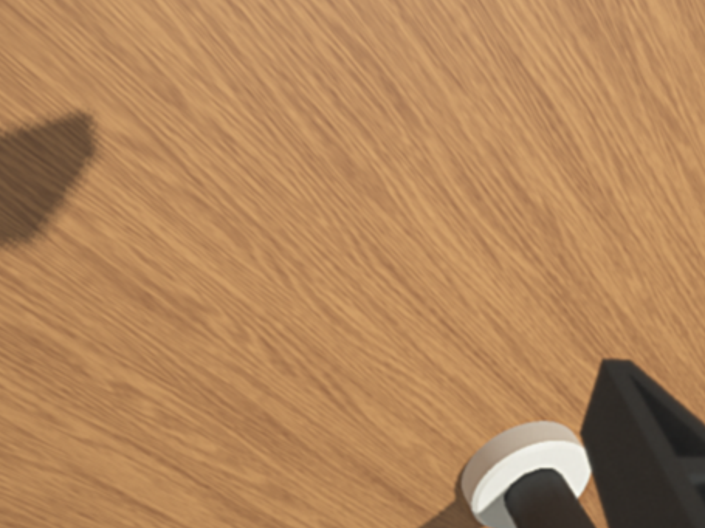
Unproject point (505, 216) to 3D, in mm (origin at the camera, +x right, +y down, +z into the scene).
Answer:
(84, -26, 408)

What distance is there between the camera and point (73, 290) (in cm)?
36.0

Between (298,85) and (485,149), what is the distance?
106 millimetres

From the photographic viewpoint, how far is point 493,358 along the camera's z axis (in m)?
0.47

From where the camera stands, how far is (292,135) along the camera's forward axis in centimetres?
34.7

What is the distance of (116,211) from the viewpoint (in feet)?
1.13

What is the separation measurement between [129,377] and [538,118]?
0.26m

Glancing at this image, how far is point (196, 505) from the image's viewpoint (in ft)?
1.54

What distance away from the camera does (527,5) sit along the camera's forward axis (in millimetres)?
343

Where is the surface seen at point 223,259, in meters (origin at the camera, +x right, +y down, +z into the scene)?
(-0.066, -0.002, 0.374)

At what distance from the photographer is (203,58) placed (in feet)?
1.04

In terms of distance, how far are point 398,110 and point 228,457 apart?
23.8cm

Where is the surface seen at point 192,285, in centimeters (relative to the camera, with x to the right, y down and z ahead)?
(-8.2, 1.1, 37.7)

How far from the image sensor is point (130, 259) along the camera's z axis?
1.179 ft

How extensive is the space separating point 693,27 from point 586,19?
0.06 metres

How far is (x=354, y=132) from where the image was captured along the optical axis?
355 millimetres
